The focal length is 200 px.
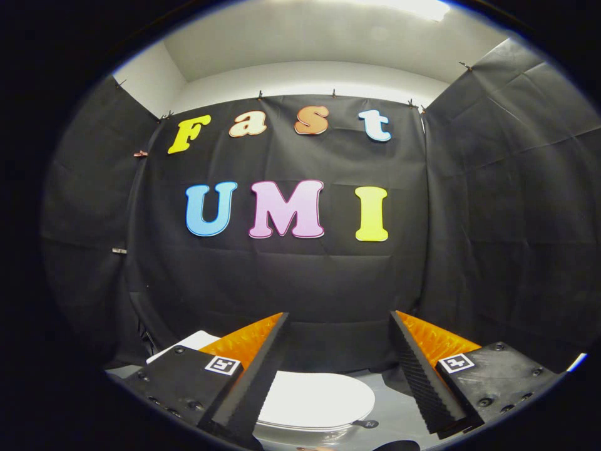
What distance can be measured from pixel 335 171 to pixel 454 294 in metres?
0.94

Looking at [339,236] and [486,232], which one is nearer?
[486,232]

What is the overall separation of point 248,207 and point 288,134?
1.852 ft

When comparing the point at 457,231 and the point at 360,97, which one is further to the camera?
the point at 360,97

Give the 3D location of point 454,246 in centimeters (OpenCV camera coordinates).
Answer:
(73.9, 11.3, 78.6)

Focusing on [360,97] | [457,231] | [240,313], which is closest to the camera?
[457,231]

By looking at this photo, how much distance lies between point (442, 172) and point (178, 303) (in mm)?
1730

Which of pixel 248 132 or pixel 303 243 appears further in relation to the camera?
pixel 248 132

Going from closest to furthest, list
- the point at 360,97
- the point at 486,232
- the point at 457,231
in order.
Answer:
the point at 486,232, the point at 457,231, the point at 360,97

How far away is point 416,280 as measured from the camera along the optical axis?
0.89 metres

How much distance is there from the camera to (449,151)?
2.788ft

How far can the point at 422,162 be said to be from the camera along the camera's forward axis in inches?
40.22

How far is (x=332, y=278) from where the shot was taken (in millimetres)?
896

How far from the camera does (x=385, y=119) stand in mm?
1145

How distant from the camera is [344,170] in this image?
3.395 ft

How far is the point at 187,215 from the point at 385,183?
3.559 ft

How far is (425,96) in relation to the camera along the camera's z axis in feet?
3.88

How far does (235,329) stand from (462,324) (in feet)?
3.68

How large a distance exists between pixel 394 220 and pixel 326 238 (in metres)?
0.36

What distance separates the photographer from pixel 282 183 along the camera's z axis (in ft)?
3.34

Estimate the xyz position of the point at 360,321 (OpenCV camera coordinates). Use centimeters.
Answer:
(27.0, 53.2, 86.4)

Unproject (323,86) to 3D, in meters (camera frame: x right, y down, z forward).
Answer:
(0.107, -1.304, 1.302)

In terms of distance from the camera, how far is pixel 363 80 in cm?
131.7
